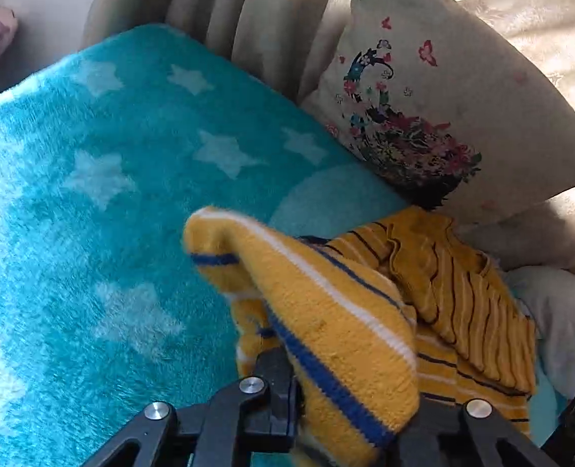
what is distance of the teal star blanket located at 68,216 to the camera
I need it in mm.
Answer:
174 mm.
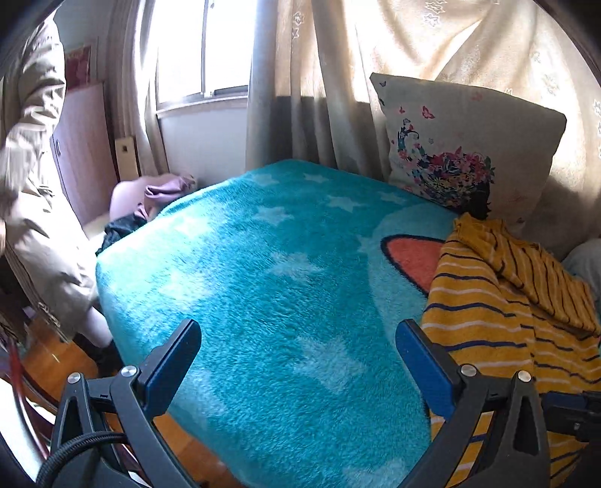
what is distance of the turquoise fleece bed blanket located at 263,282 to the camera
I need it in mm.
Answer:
226 mm.
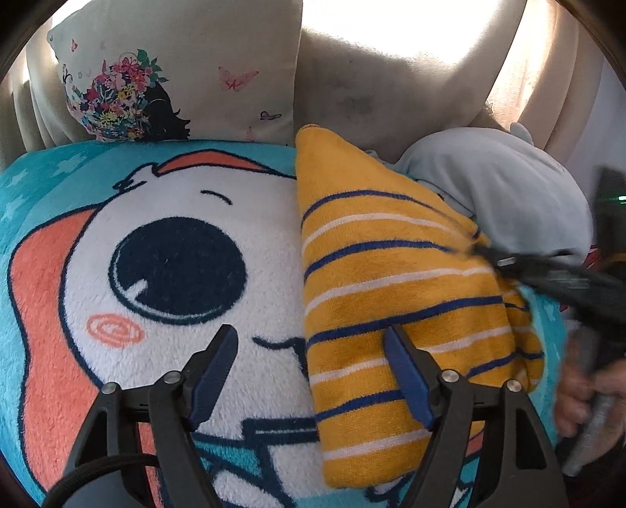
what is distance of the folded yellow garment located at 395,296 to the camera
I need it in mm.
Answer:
109 mm.
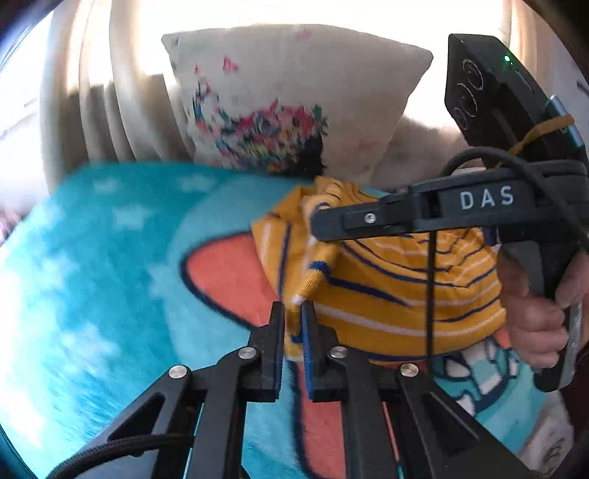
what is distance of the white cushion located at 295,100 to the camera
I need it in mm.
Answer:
239 mm.
